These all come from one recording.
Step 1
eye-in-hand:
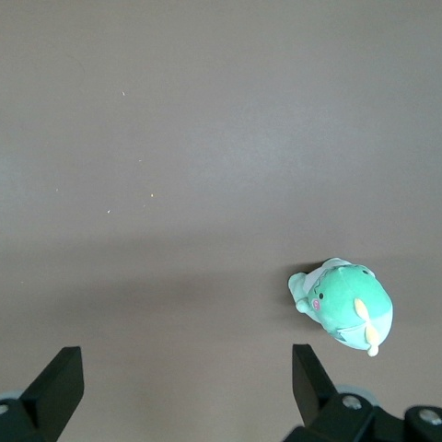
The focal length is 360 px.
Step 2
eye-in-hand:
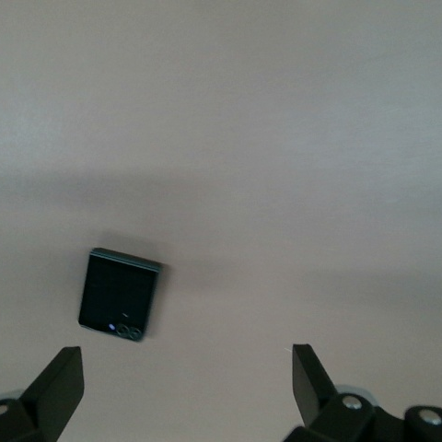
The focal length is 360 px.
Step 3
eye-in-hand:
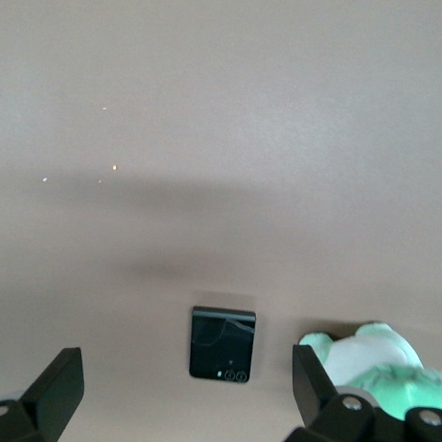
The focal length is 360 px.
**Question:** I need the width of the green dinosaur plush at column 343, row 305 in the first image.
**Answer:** I'd put it at 10.0 centimetres.

